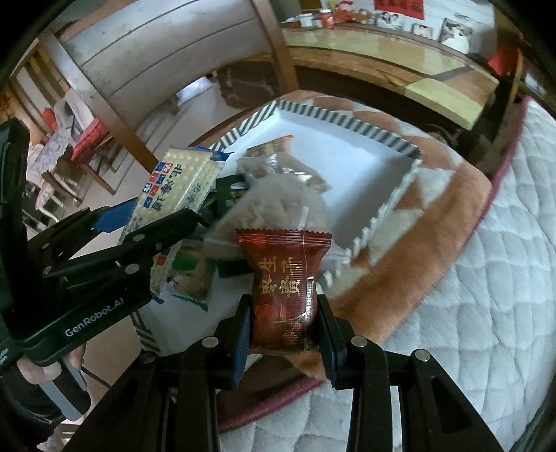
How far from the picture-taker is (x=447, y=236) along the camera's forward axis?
6.63 inches

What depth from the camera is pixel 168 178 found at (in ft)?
0.47

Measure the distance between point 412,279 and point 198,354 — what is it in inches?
6.98

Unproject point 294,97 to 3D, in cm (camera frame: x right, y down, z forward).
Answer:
(2.8, -28.6, 33.7)

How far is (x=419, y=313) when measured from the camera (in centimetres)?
17.2

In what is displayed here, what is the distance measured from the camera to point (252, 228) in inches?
5.12

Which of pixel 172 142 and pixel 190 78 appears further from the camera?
pixel 172 142

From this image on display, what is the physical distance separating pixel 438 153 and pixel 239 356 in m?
0.32

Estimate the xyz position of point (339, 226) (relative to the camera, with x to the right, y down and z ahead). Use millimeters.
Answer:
(55, -19, 193)

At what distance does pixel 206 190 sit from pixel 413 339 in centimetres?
22.5

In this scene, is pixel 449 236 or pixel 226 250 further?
pixel 449 236

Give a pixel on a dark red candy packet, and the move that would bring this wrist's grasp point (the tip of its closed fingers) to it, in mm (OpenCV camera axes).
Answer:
(283,289), offset (1, -16, -27)

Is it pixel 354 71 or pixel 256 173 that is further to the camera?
pixel 354 71

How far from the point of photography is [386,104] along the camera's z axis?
0.39m

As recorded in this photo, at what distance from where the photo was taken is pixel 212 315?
0.619ft

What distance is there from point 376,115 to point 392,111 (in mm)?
210

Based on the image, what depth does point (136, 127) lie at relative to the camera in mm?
257

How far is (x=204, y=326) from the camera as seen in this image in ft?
0.61

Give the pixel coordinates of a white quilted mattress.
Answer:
[487,278]
